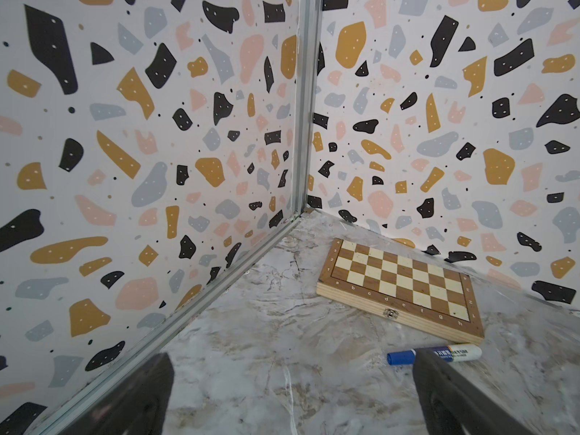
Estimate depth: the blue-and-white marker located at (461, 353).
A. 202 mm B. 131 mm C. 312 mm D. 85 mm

C

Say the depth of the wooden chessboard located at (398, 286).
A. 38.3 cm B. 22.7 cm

A

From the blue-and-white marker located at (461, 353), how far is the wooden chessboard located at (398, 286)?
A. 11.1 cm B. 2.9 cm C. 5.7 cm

A

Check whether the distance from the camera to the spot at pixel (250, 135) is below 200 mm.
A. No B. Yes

A

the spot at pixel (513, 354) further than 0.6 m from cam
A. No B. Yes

A

